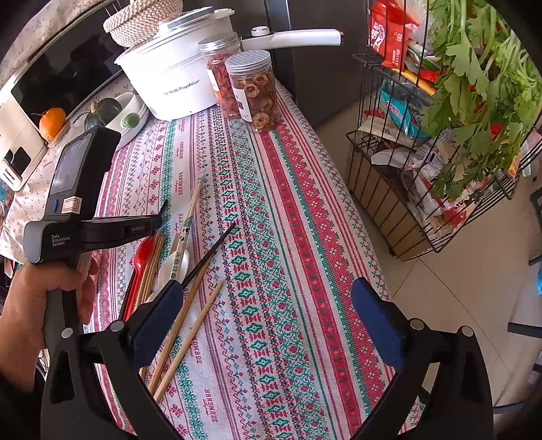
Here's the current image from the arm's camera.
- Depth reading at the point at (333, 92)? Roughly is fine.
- Approximately 590 mm
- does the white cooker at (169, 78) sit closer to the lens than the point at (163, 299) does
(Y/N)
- N
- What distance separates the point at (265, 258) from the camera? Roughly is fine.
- Approximately 213 mm
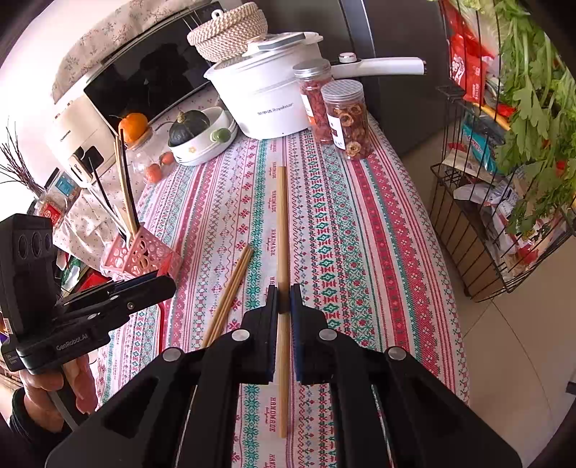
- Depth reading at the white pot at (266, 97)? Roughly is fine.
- Approximately 319 mm
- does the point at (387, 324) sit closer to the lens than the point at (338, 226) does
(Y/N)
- Y
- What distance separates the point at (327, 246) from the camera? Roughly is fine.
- Approximately 264 mm
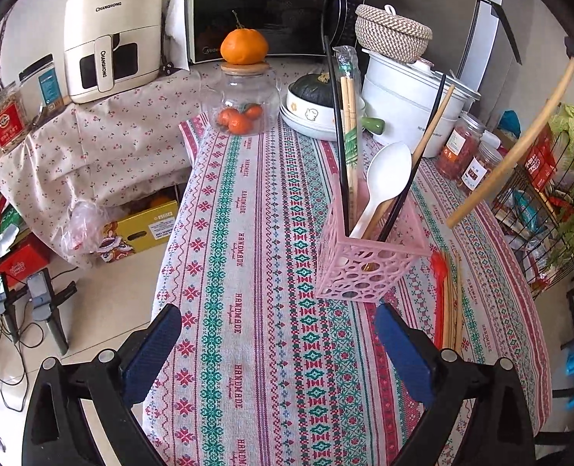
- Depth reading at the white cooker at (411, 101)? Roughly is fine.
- Approximately 338 mm
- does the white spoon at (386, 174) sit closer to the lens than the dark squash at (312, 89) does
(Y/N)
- Y
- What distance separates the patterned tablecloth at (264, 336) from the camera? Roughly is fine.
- Approximately 203 mm
